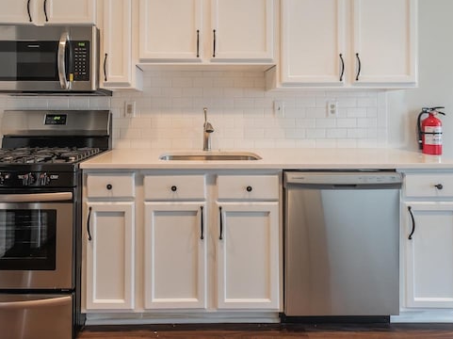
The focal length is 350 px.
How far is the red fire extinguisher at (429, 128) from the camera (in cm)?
247.9
